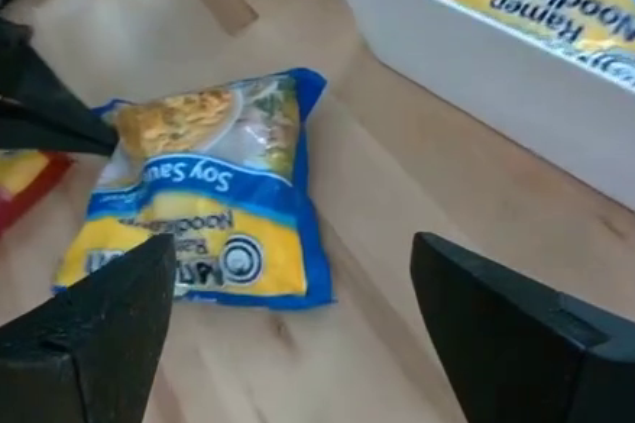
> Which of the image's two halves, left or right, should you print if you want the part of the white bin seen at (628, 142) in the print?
right
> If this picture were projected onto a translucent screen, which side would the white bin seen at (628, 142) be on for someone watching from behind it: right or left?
left
